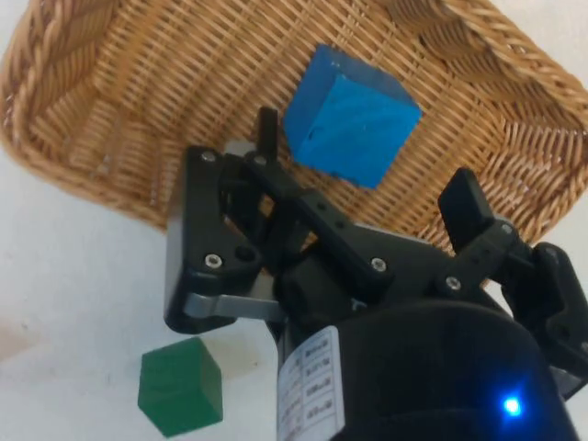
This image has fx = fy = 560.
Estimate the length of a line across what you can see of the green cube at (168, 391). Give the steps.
Physical size ≈ 7.1 cm
Endpoints: (138, 401), (220, 375)
Size in the image = √((220 − 138)² + (401 − 375)²) = 86 px
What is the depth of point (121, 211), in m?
0.290
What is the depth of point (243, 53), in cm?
30.3
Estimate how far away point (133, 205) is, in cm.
28.8
